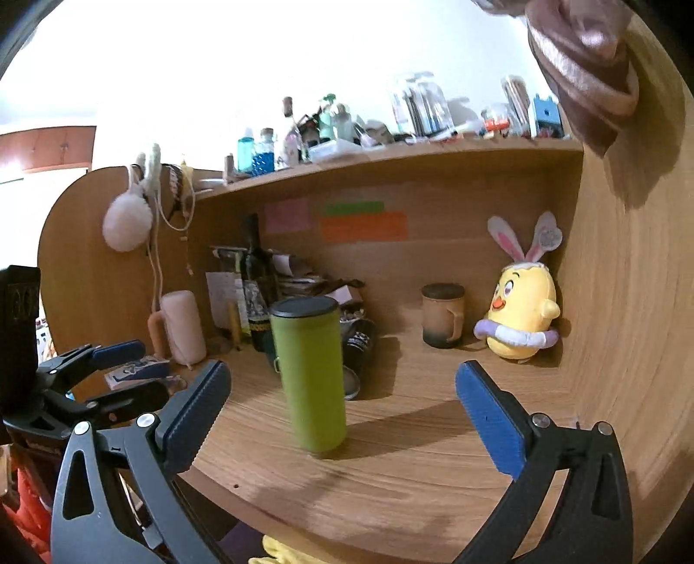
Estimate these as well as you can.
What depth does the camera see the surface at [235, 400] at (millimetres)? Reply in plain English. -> The camera is 383 millimetres from the surface at [235, 400].
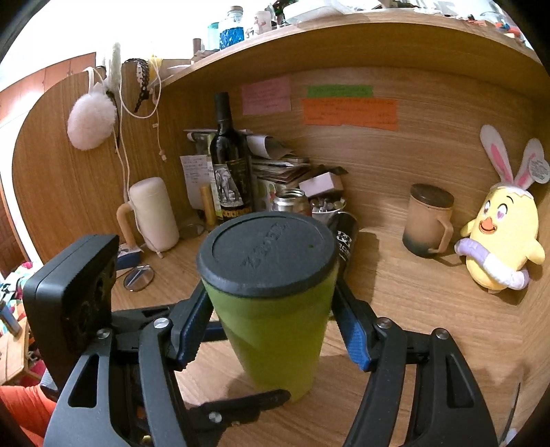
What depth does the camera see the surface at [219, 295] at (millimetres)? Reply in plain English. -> The camera is 75 millimetres from the surface at [219, 295].
